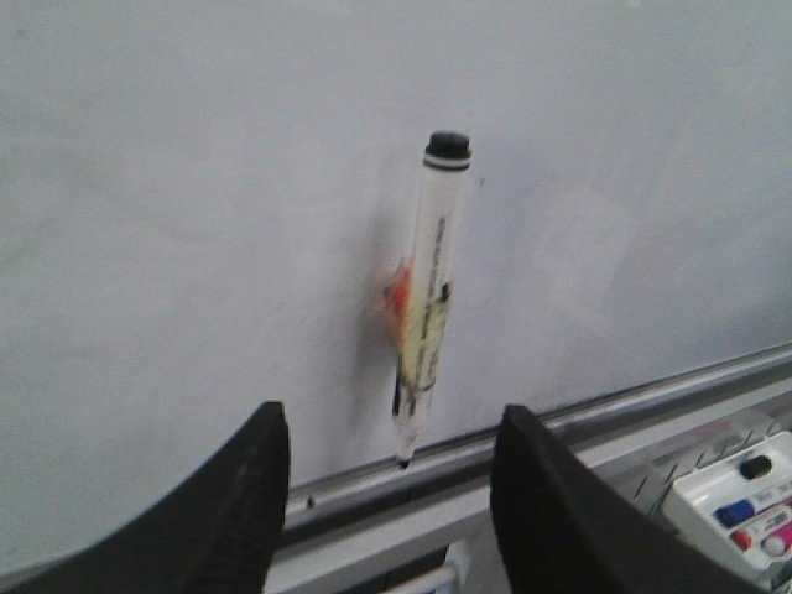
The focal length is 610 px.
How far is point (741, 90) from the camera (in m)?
0.290
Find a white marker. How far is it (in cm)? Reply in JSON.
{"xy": [447, 155], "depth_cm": 18.9}
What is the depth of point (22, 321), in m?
0.166
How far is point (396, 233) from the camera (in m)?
0.220
